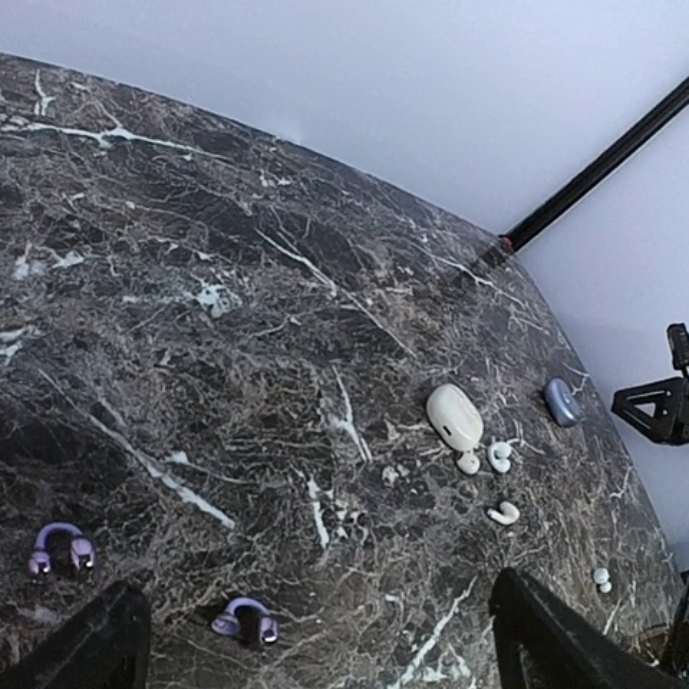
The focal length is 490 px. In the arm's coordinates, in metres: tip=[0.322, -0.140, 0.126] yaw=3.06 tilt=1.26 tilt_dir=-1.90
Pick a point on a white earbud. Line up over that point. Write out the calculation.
White earbud: pixel (505, 516)
Spot straight below the gripper: (142, 651)
Offset right in the image ≈ 0.266 m
Offset up in the image ≈ 0.122 m
Image right, in the arm's axes = (cos(yaw), sin(yaw)) = (cos(3.06), sin(3.06)) = (-0.997, 0.082)
Image up, in the arm's axes = (-sin(yaw), cos(yaw)) = (-0.082, -0.997)
Move = offset right · image right + offset up · image up = 0.266 · (-0.997, 0.082) + 0.122 · (-0.082, -0.997) = (-0.275, -0.100) m
Goal = tip + move = (0.322, -0.140) + (-0.275, -0.100) = (0.047, -0.240) m
Distance to move = √((-0.275)² + (-0.100)²) = 0.293 m
Lined up to begin with (within 0.02 m)? 0.293 ≥ 0.02, so no
